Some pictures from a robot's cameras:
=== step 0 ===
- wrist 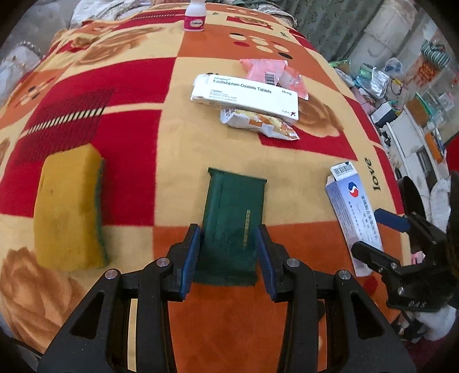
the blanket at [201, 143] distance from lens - 16.0 centimetres.
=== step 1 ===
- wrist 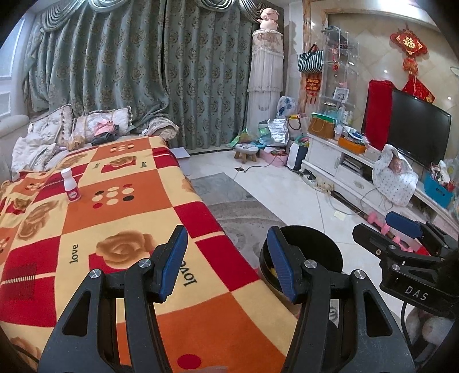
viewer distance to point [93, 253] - 27.8 centimetres.
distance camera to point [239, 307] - 23.3 centimetres.
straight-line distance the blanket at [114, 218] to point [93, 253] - 12.1 centimetres.
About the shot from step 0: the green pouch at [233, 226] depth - 12.7 centimetres.
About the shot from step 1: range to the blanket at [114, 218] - 38.1 centimetres.
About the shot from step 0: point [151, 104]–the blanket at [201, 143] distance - 8.1 centimetres.
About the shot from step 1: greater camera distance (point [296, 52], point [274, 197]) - Point [296, 52].
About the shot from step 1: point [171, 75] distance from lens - 166.6 centimetres.
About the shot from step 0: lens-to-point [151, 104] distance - 16.8 centimetres.
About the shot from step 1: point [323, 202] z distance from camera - 137.8 centimetres.
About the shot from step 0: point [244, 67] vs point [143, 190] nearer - Point [143, 190].
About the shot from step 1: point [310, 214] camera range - 122.2 centimetres.
